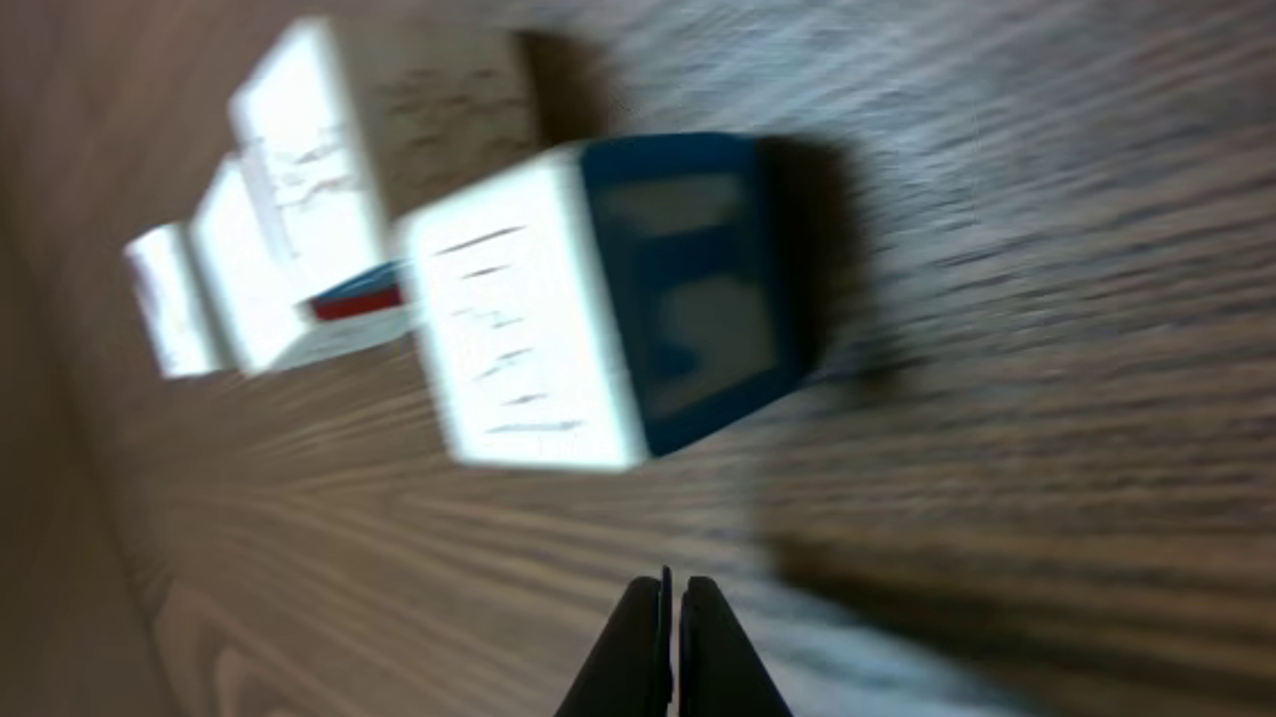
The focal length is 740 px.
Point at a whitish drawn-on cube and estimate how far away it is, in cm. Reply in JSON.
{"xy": [607, 332], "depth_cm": 6.7}
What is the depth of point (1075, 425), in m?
0.070
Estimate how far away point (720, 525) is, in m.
0.105
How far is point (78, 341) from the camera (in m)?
0.373
